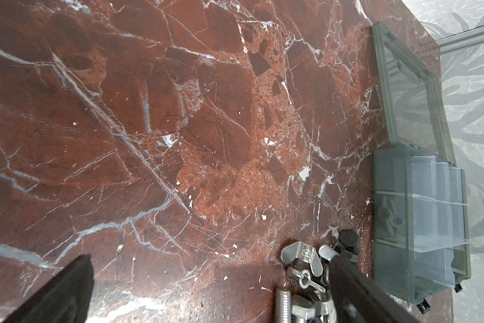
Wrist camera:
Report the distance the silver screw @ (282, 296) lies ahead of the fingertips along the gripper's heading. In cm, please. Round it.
The silver screw @ (282, 296) is 7 centimeters ahead.
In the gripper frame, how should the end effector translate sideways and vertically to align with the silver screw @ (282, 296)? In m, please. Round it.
Go 0.07 meters right and 0.14 meters down.
